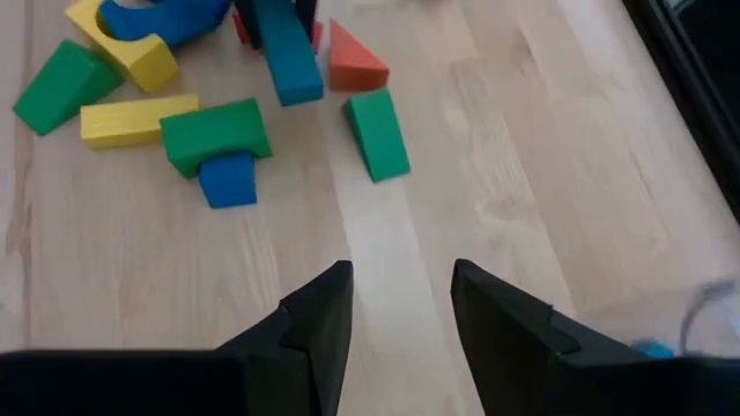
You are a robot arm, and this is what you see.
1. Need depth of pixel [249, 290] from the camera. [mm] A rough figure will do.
229 mm.
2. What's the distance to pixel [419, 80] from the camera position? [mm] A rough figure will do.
293 mm.
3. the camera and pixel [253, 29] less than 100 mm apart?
No.
